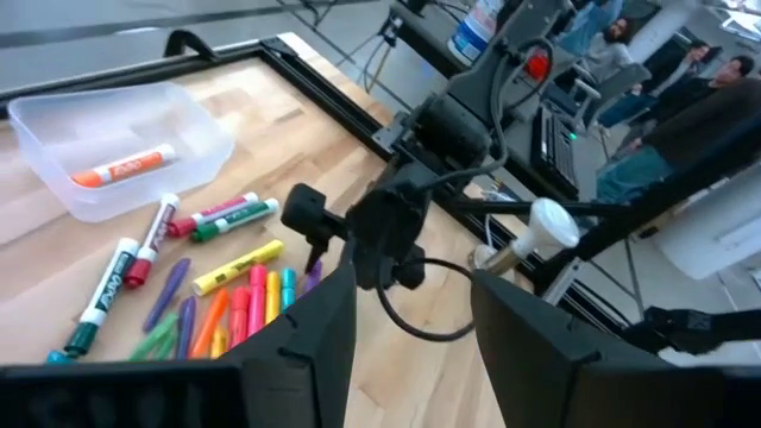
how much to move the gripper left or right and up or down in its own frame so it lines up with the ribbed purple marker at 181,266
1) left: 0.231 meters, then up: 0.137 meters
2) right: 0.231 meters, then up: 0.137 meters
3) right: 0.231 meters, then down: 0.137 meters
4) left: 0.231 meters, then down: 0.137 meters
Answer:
4
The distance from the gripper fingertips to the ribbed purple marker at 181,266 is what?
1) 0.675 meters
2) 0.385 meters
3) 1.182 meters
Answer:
2
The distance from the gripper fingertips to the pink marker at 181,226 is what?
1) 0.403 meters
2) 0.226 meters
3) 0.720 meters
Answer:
1
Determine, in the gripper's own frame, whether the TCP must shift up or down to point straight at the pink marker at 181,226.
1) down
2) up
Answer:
1
